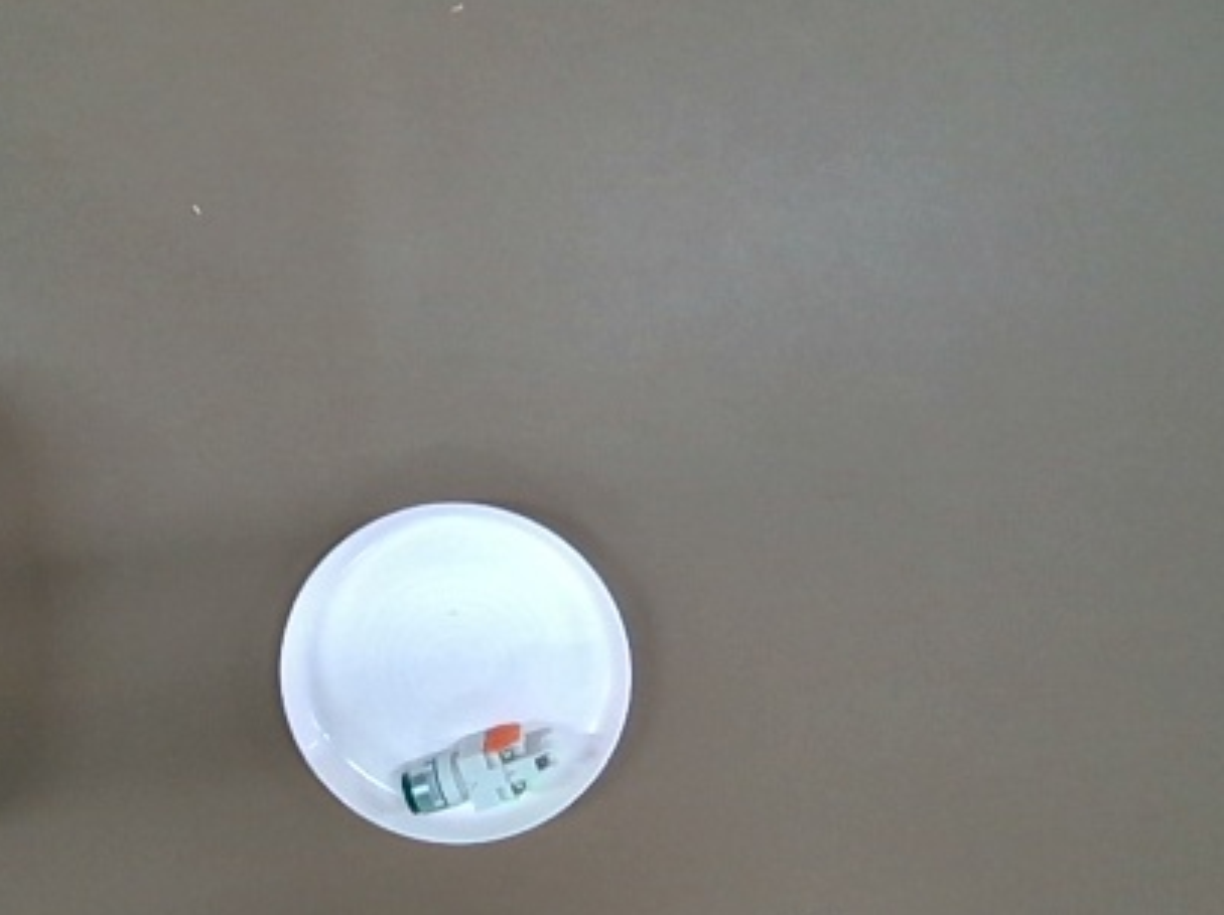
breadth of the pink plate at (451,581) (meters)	0.182
